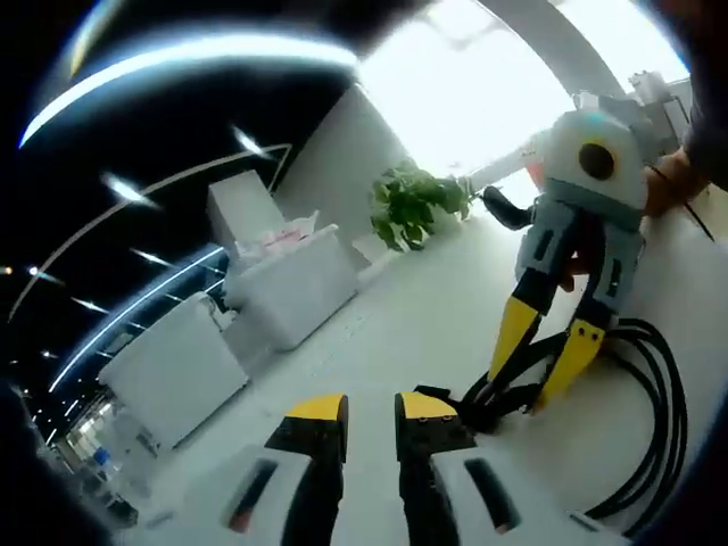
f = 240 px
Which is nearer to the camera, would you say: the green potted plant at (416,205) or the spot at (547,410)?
the spot at (547,410)

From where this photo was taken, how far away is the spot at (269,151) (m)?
2.86m

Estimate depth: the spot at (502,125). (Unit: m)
1.62m

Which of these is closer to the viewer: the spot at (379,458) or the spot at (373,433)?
the spot at (379,458)

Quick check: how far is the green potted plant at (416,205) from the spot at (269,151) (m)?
3.04m

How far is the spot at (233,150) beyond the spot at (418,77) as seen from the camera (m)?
0.57m

